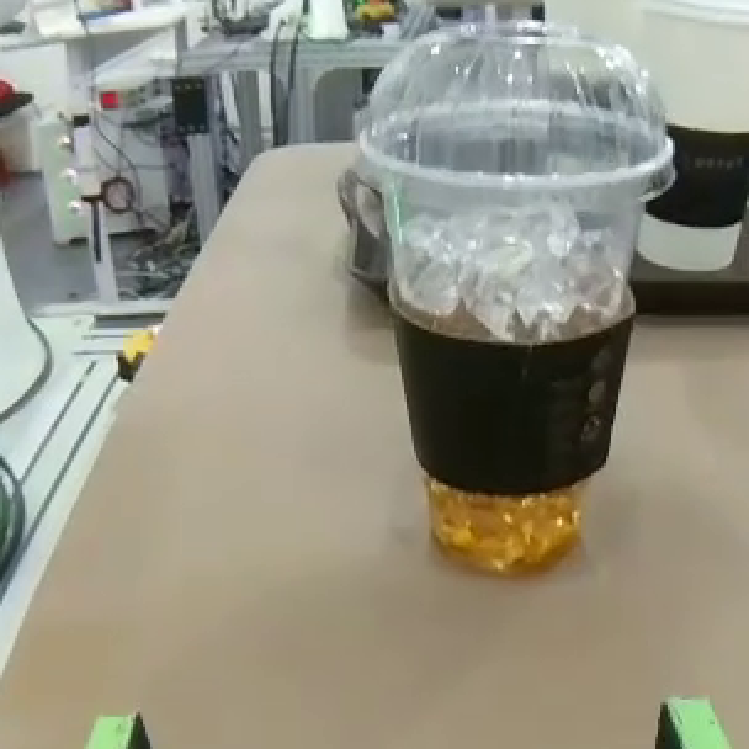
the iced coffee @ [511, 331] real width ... 74 millimetres
